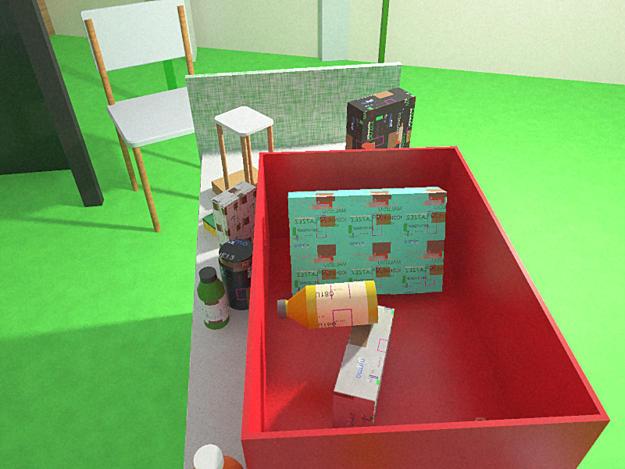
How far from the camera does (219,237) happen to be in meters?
0.995

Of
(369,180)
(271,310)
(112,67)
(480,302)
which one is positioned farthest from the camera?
(112,67)

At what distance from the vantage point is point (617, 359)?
5.488ft

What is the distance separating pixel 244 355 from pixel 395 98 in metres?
0.707

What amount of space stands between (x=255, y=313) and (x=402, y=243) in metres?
0.358

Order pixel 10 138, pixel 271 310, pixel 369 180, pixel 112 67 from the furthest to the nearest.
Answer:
pixel 10 138 > pixel 112 67 > pixel 369 180 > pixel 271 310

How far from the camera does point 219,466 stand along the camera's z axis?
51.3 centimetres

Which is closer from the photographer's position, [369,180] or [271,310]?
[271,310]

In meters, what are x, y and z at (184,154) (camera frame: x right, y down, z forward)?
(-0.715, -0.448, 2.756)

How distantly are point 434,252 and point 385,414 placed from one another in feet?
1.034

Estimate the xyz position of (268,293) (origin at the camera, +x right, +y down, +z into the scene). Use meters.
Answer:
(-0.088, 0.118, 0.983)

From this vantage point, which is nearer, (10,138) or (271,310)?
(271,310)

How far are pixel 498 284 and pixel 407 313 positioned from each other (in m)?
0.196

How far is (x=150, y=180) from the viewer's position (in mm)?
2555

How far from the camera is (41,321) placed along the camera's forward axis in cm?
182.3

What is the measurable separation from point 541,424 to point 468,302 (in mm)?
424

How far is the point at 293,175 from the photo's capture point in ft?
3.324

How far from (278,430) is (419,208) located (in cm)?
45.4

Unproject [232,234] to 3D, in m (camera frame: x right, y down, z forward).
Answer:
(-0.159, 0.001, 0.975)

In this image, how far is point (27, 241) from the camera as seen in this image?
2.182 meters

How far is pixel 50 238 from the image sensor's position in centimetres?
219.3

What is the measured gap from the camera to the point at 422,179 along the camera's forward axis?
40.77 inches
